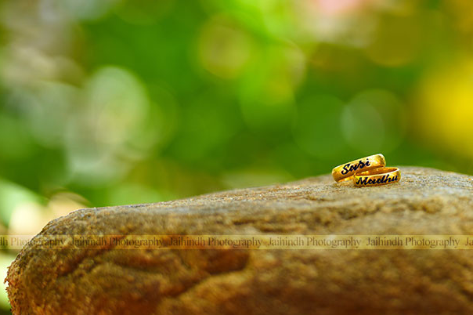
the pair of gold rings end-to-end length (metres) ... 0.027
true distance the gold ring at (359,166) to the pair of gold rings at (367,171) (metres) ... 0.005
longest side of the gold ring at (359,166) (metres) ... 0.023
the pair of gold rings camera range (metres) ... 0.429
